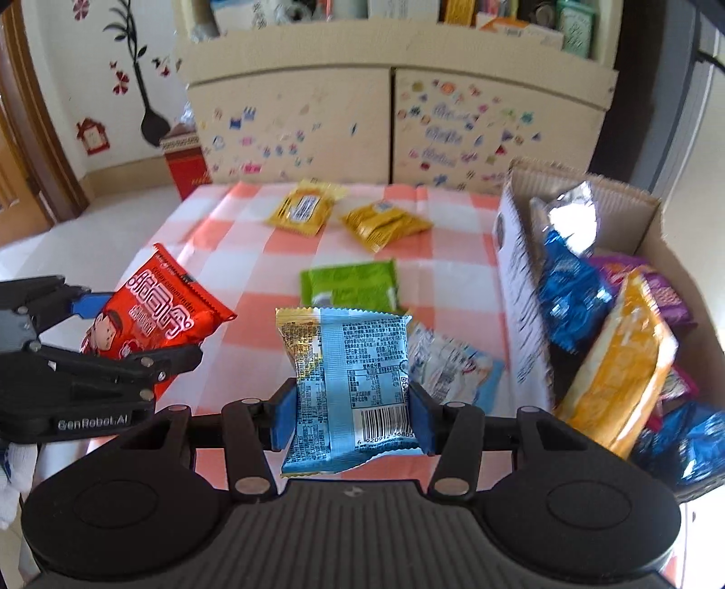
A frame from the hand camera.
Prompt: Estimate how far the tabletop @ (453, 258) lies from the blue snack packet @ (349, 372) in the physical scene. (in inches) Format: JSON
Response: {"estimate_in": 8.2}

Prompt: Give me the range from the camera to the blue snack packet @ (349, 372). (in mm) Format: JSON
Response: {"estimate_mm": 134}

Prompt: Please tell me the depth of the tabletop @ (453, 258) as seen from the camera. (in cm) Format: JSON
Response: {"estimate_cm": 30.4}

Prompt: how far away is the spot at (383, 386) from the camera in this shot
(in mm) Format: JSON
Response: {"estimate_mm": 133}

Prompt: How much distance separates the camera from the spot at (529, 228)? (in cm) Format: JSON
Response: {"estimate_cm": 28.7}

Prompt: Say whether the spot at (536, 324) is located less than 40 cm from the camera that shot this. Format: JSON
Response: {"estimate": true}

